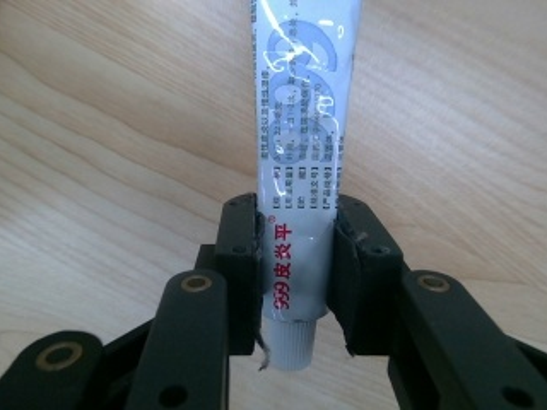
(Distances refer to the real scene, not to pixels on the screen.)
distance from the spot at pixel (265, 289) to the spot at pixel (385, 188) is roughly 76 mm
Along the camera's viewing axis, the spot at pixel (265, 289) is 97 mm out.
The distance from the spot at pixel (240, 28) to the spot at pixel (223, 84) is 21 mm.
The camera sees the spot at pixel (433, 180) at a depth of 149 mm.
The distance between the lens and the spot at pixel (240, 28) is 135 mm.
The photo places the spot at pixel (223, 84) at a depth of 140 mm.
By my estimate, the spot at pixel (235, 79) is 139 mm from the camera.
